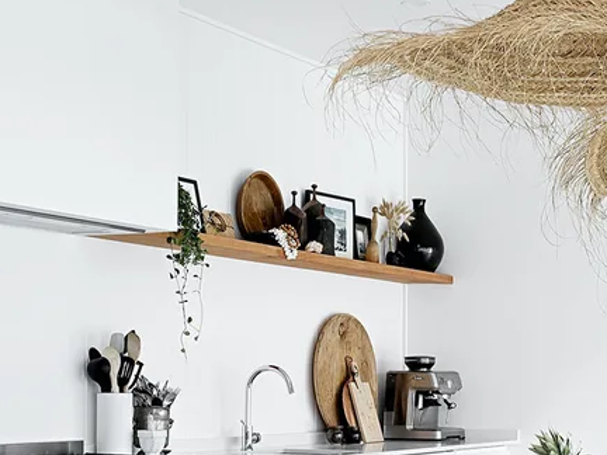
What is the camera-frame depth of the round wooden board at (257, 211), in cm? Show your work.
Edge pixels: (260, 171), (260, 242)
Physical size across the line of sight ≈ 31.9 cm
Size in the image = 242 - 171 = 71 px
Focal length ≈ 1260 px
Distance from the camera = focal length · physical size / size in the image = 1260 · 31.9 / 71 = 566.1 cm
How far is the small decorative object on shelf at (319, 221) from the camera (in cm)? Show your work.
Edge pixels: (312, 186), (332, 255)
Physical size across the line of sight ≈ 33.4 cm
Size in the image = √((332 - 312)² + (255 - 186)²) = 72 px
Distance from the camera = focal length · physical size / size in the image = 1260 · 33.4 / 72 = 584.5 cm
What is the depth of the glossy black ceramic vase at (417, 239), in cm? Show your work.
Edge pixels: (420, 198), (420, 271)
Physical size across the line of sight ≈ 37.8 cm
Size in the image = 271 - 198 = 73 px
Distance from the camera = focal length · physical size / size in the image = 1260 · 37.8 / 73 = 652.4 cm
